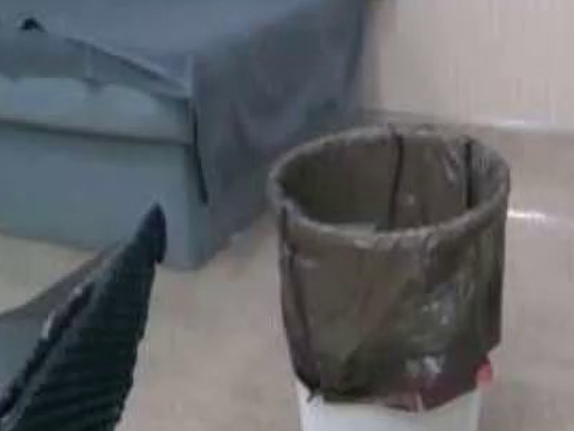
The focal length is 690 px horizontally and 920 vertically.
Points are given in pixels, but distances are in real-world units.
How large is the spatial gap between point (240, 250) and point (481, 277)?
669 mm

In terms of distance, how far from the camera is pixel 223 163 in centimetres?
118.3

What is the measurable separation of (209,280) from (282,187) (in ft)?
1.503

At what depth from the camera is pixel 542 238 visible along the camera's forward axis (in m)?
1.205

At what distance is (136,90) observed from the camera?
3.822 feet

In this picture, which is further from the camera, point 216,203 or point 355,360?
point 216,203

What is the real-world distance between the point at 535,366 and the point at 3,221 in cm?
101.5

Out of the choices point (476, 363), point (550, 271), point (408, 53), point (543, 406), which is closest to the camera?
point (476, 363)

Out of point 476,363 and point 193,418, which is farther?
point 193,418

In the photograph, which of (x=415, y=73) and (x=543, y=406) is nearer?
(x=543, y=406)

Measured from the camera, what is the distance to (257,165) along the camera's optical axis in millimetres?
1293

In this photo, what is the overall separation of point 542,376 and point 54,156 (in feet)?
2.894

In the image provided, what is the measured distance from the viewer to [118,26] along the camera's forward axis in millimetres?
1261

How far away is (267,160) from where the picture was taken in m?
1.327

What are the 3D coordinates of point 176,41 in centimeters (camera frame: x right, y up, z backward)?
(-17.0, 20.7, -115.3)

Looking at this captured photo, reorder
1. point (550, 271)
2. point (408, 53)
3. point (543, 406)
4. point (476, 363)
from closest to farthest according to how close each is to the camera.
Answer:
point (476, 363) → point (543, 406) → point (550, 271) → point (408, 53)

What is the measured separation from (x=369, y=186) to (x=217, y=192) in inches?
16.30

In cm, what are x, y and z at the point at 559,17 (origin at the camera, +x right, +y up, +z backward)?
(65.0, 35.3, -159.7)

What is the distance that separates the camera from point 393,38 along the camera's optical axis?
180.2cm

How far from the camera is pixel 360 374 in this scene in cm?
66.3

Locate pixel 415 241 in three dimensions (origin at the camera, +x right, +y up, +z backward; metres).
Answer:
(0.115, -0.018, -0.609)

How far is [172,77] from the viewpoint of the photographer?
1.111 metres

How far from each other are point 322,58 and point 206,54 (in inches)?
17.55
